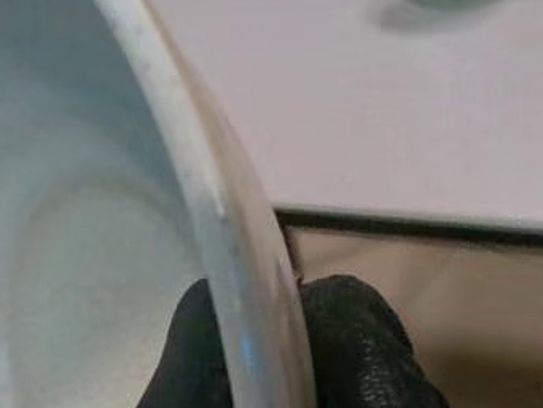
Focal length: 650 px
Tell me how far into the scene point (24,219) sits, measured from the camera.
13.3 cm
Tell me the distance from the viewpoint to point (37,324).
13.9 cm
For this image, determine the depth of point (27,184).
12.9 cm
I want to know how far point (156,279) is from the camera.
11.8 cm
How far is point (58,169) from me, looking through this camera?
12.4 cm
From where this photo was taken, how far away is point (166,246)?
11.4 cm
